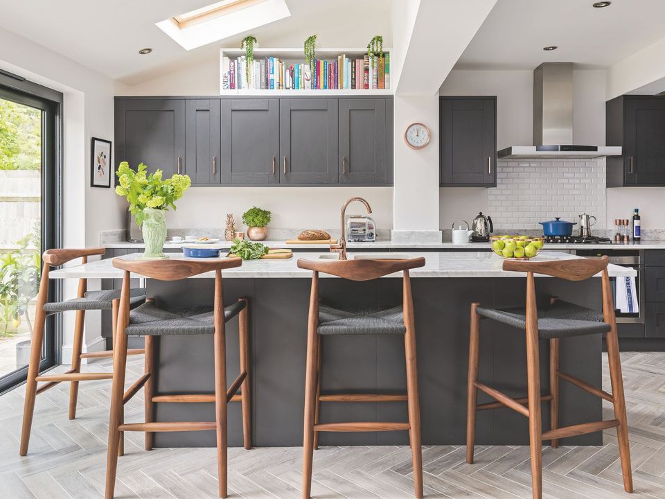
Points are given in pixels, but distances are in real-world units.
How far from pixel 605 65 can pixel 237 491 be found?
518 cm

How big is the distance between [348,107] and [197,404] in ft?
10.6

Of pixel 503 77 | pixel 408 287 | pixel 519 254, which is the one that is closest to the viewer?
pixel 408 287

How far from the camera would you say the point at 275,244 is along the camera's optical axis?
5041 millimetres

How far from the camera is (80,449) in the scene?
9.38ft

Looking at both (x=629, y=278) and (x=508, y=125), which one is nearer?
(x=629, y=278)

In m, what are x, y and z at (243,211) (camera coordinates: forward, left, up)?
(5.59, 0.91, 0.40)

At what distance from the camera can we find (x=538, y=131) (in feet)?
17.2

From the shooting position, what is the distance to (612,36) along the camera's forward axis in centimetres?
442

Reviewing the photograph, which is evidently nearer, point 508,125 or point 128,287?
point 128,287

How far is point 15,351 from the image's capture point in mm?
4050

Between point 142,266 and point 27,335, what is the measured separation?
8.16 feet

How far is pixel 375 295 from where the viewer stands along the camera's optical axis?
2751mm

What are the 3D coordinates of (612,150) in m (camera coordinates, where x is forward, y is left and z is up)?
(4.95, -2.68, 0.95)

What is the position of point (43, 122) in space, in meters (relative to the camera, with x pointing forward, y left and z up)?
(4.39, 2.28, 1.01)

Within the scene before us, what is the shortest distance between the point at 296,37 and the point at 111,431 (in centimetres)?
426

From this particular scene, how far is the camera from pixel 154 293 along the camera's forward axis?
281cm

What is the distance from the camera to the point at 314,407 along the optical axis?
2.41 meters

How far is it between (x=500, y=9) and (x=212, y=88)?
2.94 meters

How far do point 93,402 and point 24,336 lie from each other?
1.00 metres

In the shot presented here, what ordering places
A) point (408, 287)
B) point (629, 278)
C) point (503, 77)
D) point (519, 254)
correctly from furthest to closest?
1. point (503, 77)
2. point (629, 278)
3. point (519, 254)
4. point (408, 287)

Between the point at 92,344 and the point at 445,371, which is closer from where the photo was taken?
the point at 445,371

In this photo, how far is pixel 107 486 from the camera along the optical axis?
230 cm
